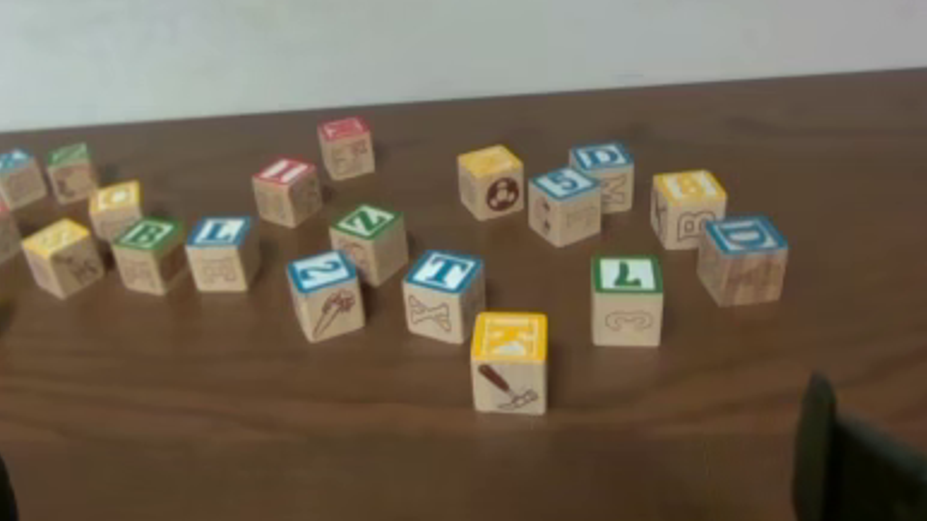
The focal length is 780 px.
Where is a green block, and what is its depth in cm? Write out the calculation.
Position in the image: (620, 272)
Edges: (594, 273), (659, 273)
Span in pixels = 659 − 594 = 65 px
Physical span ≈ 2.8 cm
Depth = focal length × physical span / span in pixels = 780 × 2.8 / 65 = 33.6 cm
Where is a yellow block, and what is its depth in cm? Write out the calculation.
Position in the image: (507, 332)
Edges: (474, 337), (546, 337)
Span in pixels = 546 − 474 = 72 px
Physical span ≈ 2.9 cm
Depth = focal length × physical span / span in pixels = 780 × 2.9 / 72 = 31.4 cm
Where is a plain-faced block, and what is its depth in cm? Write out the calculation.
Position in the image: (743, 248)
Edges: (742, 217), (742, 303)
Span in pixels = 303 − 217 = 86 px
Physical span ≈ 4.1 cm
Depth = focal length × physical span / span in pixels = 780 × 4.1 / 86 = 37.2 cm
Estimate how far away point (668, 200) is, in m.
0.404
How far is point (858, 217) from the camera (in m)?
0.417
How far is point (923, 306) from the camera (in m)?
0.350
